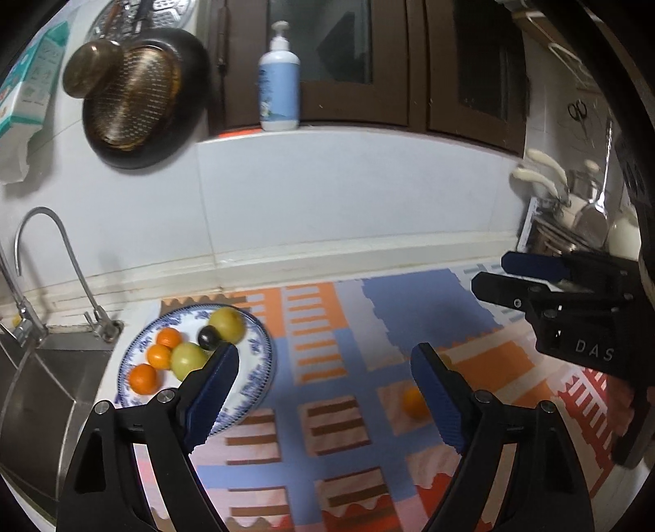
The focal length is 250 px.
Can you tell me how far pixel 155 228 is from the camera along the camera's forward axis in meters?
0.338

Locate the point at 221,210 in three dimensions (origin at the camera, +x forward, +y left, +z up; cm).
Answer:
(35.4, 15.8, 10.3)

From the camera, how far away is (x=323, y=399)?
245 millimetres

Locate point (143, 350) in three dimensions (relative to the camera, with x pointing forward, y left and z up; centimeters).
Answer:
(27.1, 25.1, -10.1)

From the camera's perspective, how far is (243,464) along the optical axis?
0.177 metres

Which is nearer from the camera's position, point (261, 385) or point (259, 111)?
point (261, 385)

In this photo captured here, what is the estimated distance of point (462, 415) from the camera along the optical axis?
0.061 meters

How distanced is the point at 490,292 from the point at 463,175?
39.3 centimetres

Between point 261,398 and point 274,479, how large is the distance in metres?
0.085

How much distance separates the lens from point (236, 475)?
0.166 m

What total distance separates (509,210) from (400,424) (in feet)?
1.809

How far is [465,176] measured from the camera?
0.406 m

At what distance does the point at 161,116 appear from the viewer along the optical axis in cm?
21.9

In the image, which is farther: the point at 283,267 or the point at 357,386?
the point at 283,267

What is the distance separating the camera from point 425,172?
0.388 meters

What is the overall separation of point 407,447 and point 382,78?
54.2cm

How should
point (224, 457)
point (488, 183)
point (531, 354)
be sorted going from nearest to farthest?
point (224, 457)
point (531, 354)
point (488, 183)
